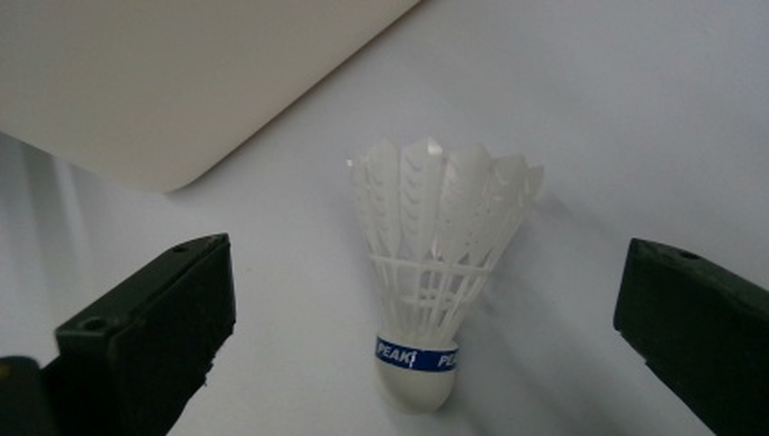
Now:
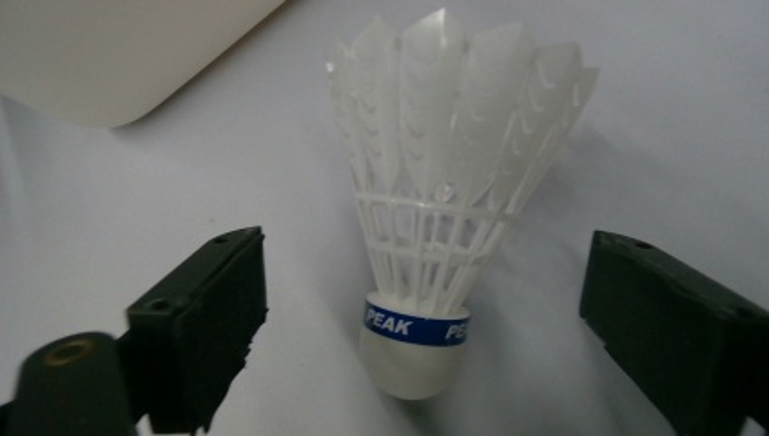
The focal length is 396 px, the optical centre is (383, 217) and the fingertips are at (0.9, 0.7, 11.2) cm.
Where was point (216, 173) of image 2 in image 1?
[253, 231]
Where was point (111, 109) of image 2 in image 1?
[161, 179]
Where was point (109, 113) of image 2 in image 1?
[160, 182]
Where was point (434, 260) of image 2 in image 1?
[429, 305]
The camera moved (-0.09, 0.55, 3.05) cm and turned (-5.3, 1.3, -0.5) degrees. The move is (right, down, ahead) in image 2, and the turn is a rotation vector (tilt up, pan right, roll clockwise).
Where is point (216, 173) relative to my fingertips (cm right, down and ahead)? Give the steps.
Same point in image 1: (253, 231)
Lens distortion: small
Corrected for the turn = (253, 231) rotated by (5.3, -1.3, 0.5) degrees = (243, 193)
Shift in x = 243 - 216 = 27 px
Pixels from centre = 243 - 383 = -140 px
Depth = (focal length × move right - pixels from centre × move ahead) / shift = (396 × (-0.09) - (-140) × 3.05) / 27 = (-35.64 - (-427)) / 27 = 391.36 / 27 = 14.5 cm
Right of the camera = (x - centre x) × depth / focal length = (216 - 383) × 14.5 / 396 = -6.1 cm
Down from the camera = (y - centre y) × depth / focal length = (173 - 217) × 14.5 / 396 = -1.6 cm
Offset = (right, down, depth) - fingertips = (-6.1, -1.6, 14.5) - (0.9, 0.7, 11.2) = (-7.0, -2.3, 3.3) cm
If I closed now, would that point be between the fingertips? no
